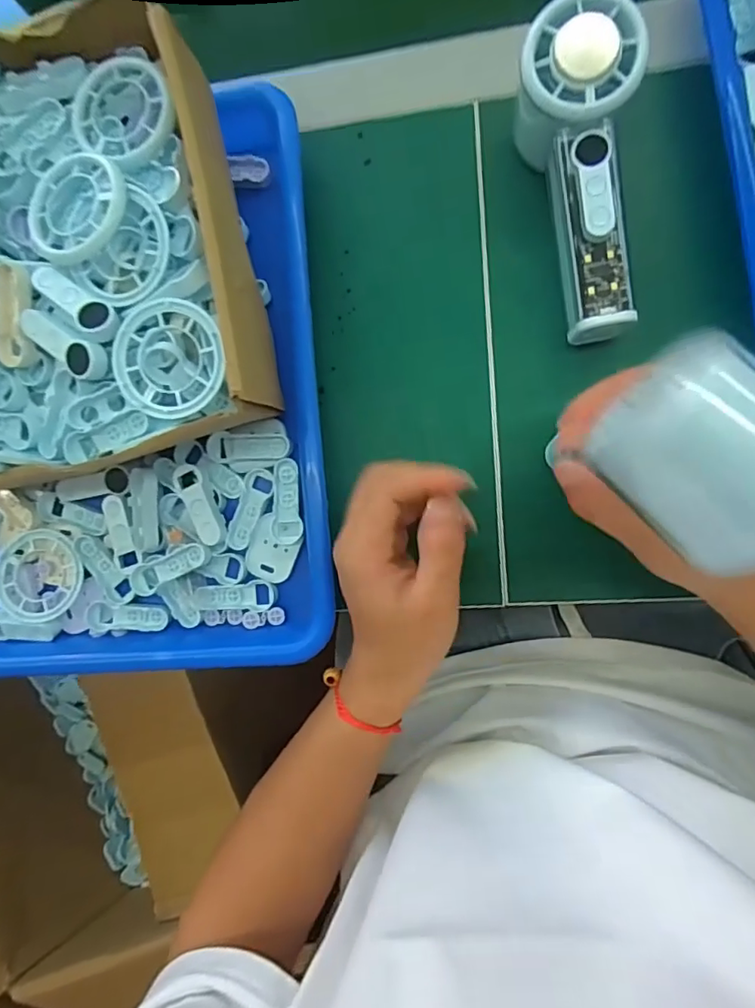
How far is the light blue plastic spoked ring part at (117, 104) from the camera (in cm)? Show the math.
Edges: (126, 51), (126, 171)
True size ≈ 6.1 cm
Size in pixels = 171 − 51 = 120 px
Focal length ≈ 530 px
Distance = focal length × true size ÷ size in pixels = 530 × 6.1 ÷ 120 = 26.9 cm
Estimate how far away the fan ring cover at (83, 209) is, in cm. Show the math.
Edges: (76, 153), (76, 264)
True size ≈ 5.5 cm
Size in pixels = 264 − 153 = 111 px
Distance = focal length × true size ÷ size in pixels = 530 × 5.5 ÷ 111 = 26.3 cm
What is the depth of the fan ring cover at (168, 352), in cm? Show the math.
Edges: (168, 297), (168, 421)
True size ≈ 6.2 cm
Size in pixels = 421 − 297 = 124 px
Distance = focal length × true size ÷ size in pixels = 530 × 6.2 ÷ 124 = 26.5 cm
